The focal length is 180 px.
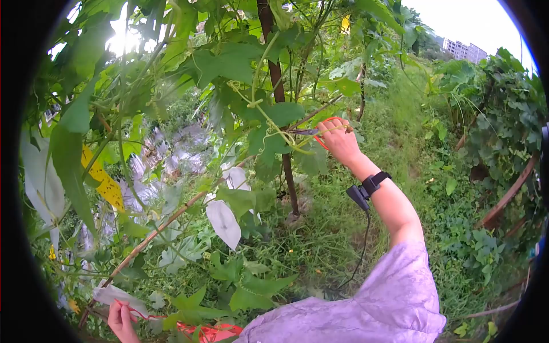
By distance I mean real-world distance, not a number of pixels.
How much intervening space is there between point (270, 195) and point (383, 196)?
0.997ft

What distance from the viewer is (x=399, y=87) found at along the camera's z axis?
3.185 metres

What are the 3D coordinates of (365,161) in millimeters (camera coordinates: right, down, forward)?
(186, -15, 386)

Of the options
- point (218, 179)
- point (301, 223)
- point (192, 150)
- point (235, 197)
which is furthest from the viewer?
point (192, 150)

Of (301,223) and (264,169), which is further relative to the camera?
(301,223)

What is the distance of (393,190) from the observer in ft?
1.074

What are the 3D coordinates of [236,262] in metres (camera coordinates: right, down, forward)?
(-0.118, 0.222, 0.356)

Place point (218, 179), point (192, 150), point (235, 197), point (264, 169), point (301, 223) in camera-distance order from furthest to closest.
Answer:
point (192, 150) > point (301, 223) > point (264, 169) > point (218, 179) > point (235, 197)

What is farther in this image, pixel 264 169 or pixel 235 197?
pixel 264 169

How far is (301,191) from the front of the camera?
1506 millimetres

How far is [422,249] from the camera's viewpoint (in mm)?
204

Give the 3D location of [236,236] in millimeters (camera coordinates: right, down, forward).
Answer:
(-197, 269, 637)

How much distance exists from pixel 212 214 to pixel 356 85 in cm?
97.1

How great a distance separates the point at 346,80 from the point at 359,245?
1.245 metres

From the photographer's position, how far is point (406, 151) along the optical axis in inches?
71.07

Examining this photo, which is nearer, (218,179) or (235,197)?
(235,197)

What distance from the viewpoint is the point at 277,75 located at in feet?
1.765

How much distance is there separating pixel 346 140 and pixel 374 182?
115 mm

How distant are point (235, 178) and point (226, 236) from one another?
223 millimetres

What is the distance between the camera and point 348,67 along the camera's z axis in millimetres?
1373

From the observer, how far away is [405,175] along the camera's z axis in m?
1.595

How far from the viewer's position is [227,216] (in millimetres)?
592

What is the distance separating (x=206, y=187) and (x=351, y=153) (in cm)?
41.9
